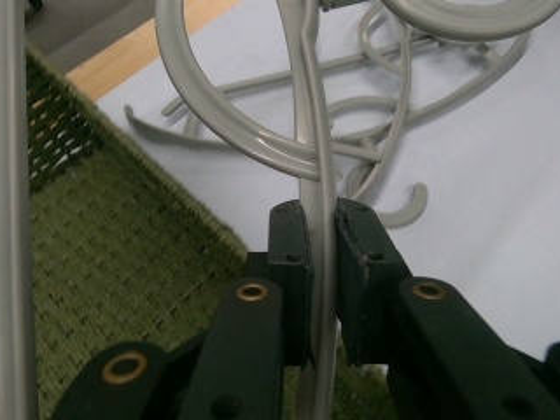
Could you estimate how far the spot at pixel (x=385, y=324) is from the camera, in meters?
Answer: 0.079m
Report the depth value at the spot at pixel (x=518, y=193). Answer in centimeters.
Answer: 30.4cm
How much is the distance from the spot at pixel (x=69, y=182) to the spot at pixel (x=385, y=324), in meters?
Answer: 0.337m
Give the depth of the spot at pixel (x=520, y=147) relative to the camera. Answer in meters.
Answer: 0.326m
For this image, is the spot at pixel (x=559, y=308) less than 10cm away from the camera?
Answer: No
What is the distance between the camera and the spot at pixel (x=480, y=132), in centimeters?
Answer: 33.7cm
